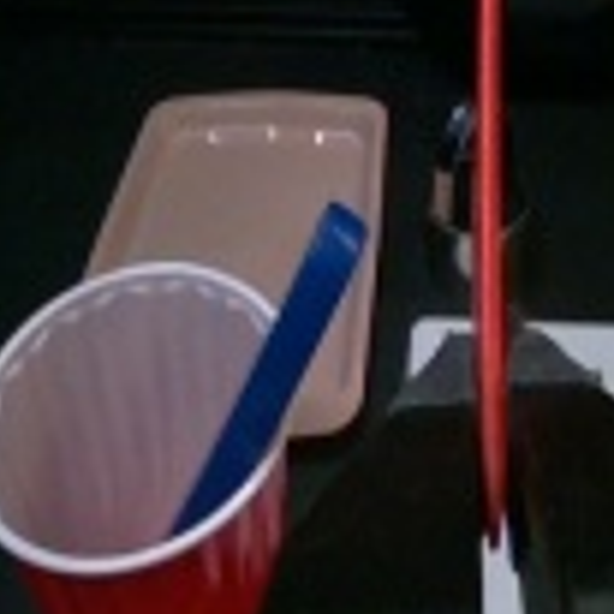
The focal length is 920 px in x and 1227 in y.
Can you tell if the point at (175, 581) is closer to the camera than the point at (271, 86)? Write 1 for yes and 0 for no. 1
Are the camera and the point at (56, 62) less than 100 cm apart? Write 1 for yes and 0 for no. 1
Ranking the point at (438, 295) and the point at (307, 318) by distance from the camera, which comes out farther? It's the point at (438, 295).
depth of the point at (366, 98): I'd estimate 57.1 cm.
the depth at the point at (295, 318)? 24.4 cm or so.
